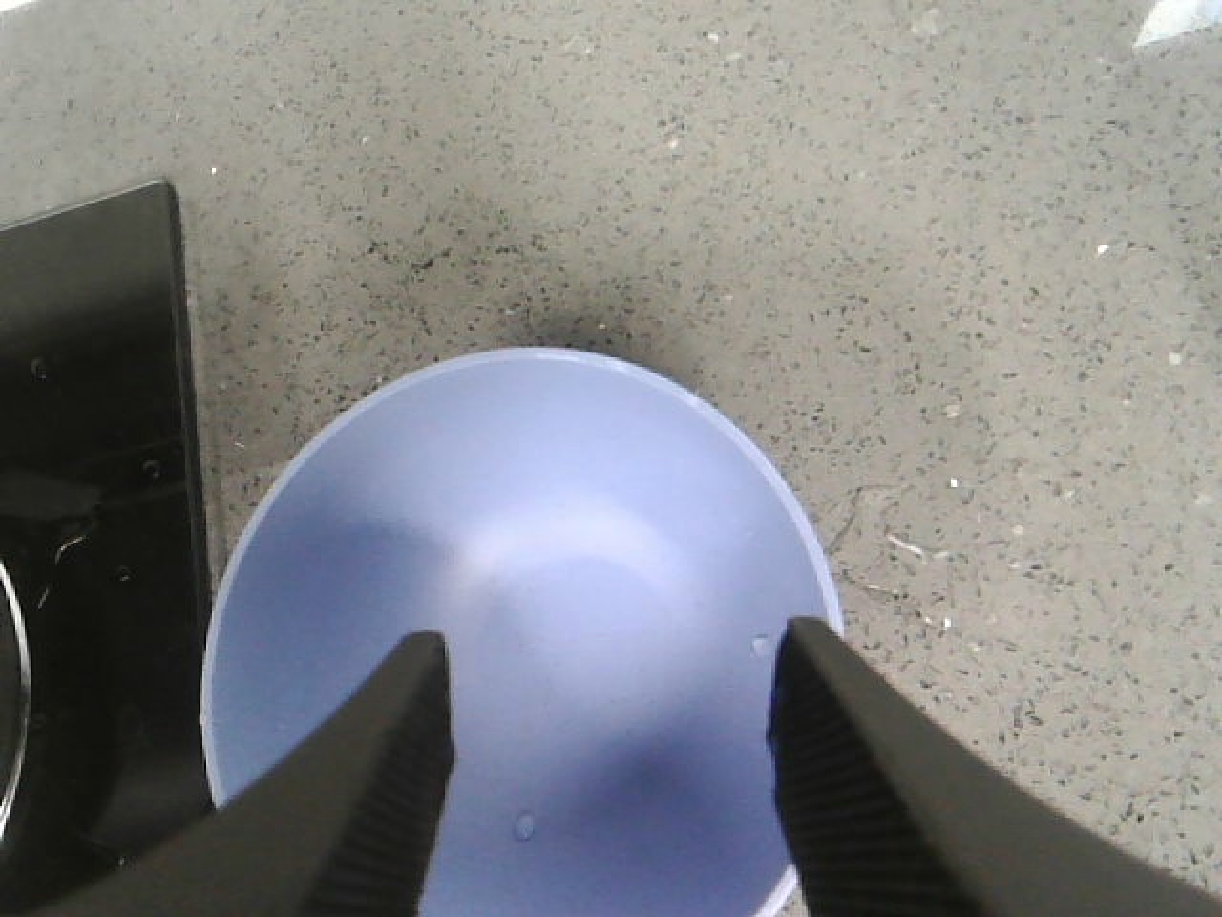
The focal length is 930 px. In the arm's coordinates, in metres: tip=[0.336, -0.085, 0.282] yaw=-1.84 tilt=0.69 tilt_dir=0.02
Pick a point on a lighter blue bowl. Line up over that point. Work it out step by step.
Lighter blue bowl: at (548, 507)
Where the gripper would land: (743, 707)
Offset right in the image ≈ -0.057 m
Offset up in the image ≈ 0.061 m
Image right, in the arm's axes = (cos(yaw), sin(yaw)) = (cos(-1.84), sin(-1.84)) = (-0.266, -0.964)
Image up, in the arm's axes = (-sin(yaw), cos(yaw)) = (0.964, -0.266)
Move = offset right × image right + offset up × image up = -0.057 × (-0.266, -0.964) + 0.061 × (0.964, -0.266) = (0.074, 0.039) m
Goal = tip + move = (0.336, -0.085) + (0.074, 0.039) = (0.410, -0.046) m
Length of the move = √(0.074² + 0.039²) = 0.084 m
Lined up to begin with (within 0.02 m)? 0.084 ≥ 0.02, so no
